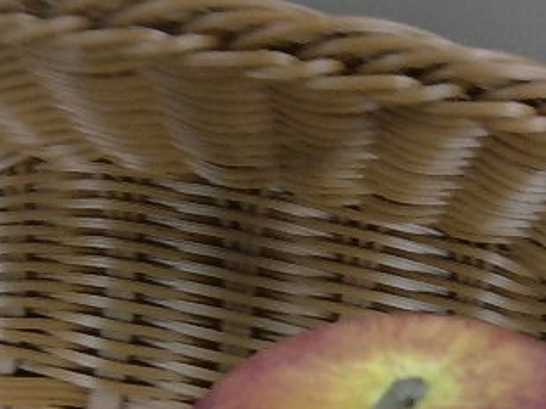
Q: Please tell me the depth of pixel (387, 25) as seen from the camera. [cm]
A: It's about 16.7 cm away.
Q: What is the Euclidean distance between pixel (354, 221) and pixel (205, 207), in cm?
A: Just about 4.1 cm.
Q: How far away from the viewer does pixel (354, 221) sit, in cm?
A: I'd estimate 22.6 cm.
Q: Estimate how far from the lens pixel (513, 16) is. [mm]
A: It's about 237 mm away.
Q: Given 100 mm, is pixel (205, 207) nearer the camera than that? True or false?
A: False.
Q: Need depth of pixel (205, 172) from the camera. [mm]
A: Its depth is about 221 mm.
